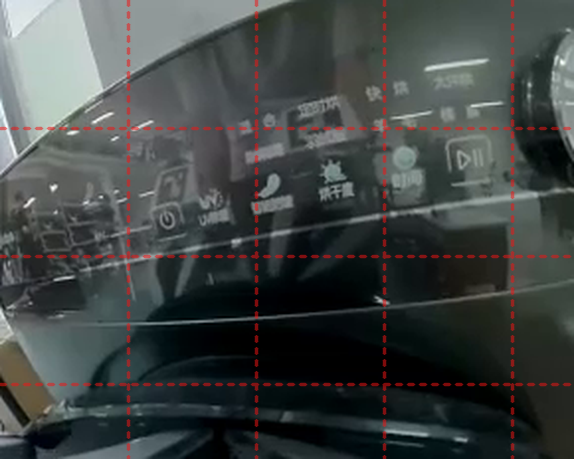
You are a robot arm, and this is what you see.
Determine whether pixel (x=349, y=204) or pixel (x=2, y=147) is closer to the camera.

Pixel (x=349, y=204) is nearer the lens.

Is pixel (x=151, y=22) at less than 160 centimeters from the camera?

yes

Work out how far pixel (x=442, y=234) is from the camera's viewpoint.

I'd say 12.1 centimeters.

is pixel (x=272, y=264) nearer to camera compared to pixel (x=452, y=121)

no

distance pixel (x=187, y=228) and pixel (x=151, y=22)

It's about 101.1 centimeters.

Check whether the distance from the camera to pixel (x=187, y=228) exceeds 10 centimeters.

yes

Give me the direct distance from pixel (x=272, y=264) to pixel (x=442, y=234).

~7.3 centimeters

